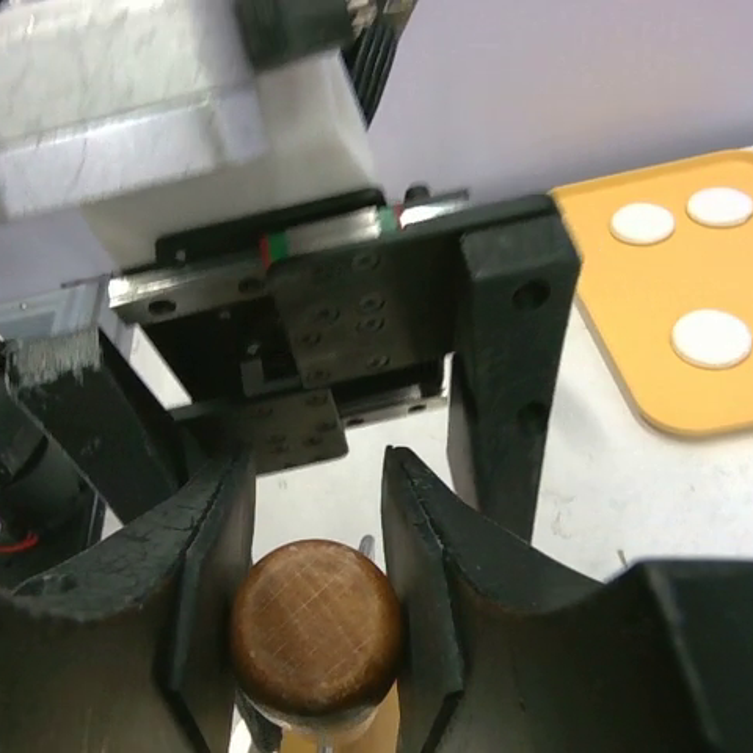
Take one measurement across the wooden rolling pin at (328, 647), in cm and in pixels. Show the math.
Real size ≈ 2.5 cm
Endpoints: (231, 647), (400, 647)
Size in the image = 400 - 231 = 169 px
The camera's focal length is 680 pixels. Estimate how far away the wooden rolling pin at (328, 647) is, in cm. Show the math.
Depth = focal length × real size / size in the image = 680 × 2.5 / 169 = 10.1 cm
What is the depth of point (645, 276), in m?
0.57
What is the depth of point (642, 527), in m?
0.42
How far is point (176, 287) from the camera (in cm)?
14.4
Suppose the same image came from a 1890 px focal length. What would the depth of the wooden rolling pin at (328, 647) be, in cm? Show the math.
Depth = focal length × real size / size in the image = 1890 × 2.5 / 169 = 28.0 cm
